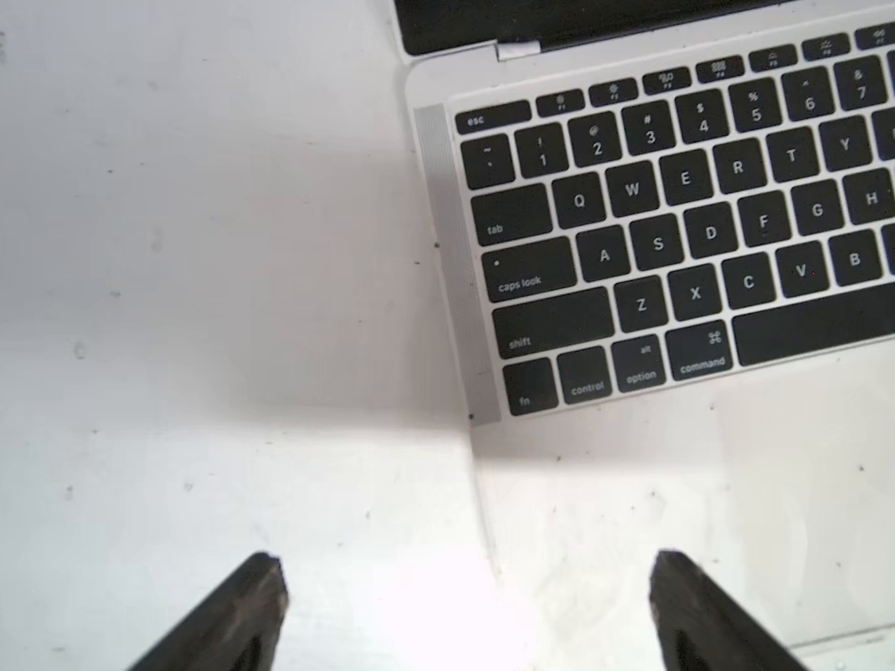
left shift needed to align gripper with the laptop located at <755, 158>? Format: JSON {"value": false}
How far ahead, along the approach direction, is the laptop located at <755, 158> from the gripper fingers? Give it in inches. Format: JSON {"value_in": 3.9}
